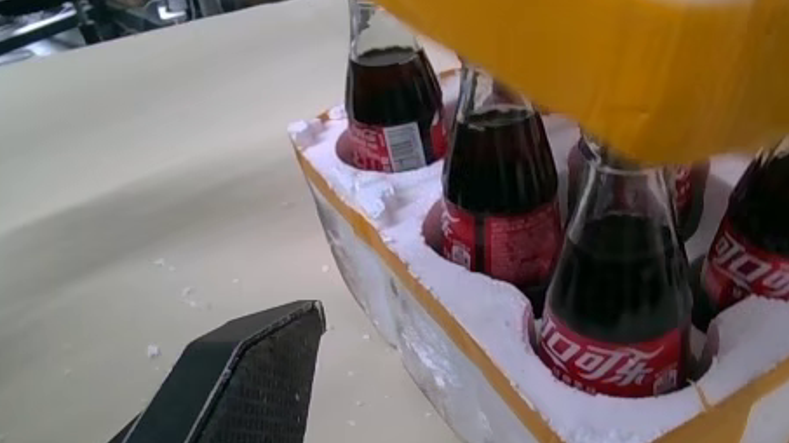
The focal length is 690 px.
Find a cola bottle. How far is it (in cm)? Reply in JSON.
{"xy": [613, 337], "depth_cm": 21.2}
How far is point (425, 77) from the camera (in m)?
0.332
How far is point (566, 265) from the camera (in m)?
0.217
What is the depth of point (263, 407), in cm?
7.8
